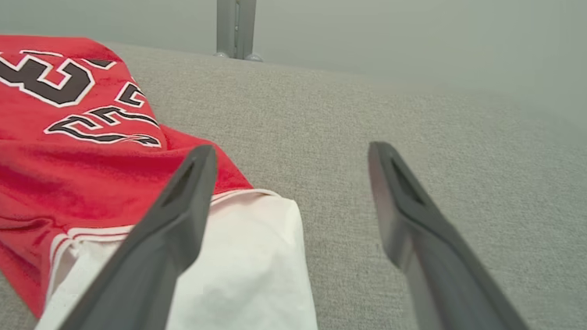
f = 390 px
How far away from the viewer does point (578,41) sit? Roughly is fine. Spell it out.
seventy-four centimetres
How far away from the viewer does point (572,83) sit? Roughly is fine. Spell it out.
seventy-nine centimetres
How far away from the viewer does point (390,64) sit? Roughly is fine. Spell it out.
seventy-seven centimetres
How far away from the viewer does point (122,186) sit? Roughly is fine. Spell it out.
twenty-two centimetres
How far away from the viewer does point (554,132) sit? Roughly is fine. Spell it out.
forty-two centimetres
